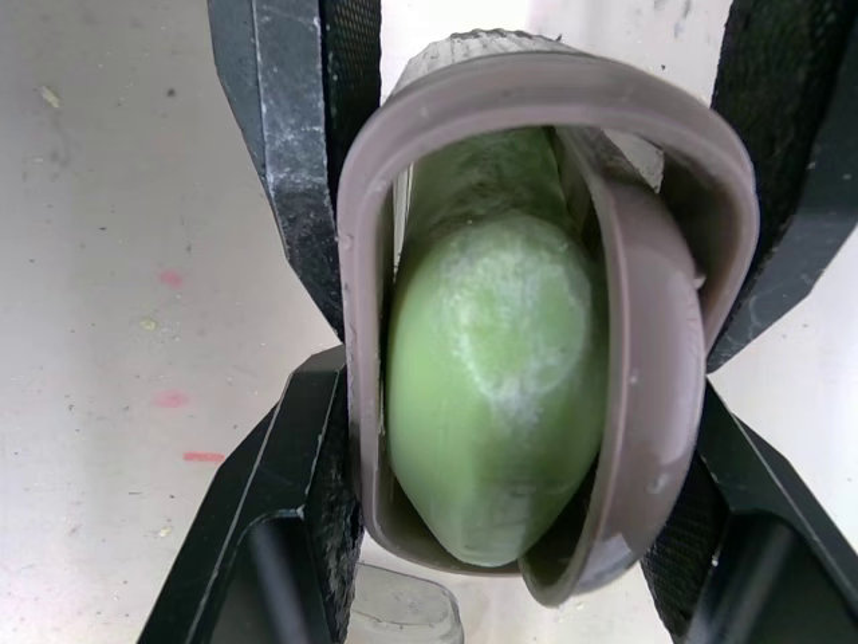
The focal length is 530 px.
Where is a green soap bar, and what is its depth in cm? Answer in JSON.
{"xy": [499, 336], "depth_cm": 5.4}
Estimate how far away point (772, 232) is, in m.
0.060
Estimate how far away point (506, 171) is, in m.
0.068
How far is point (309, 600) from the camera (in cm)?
6.3
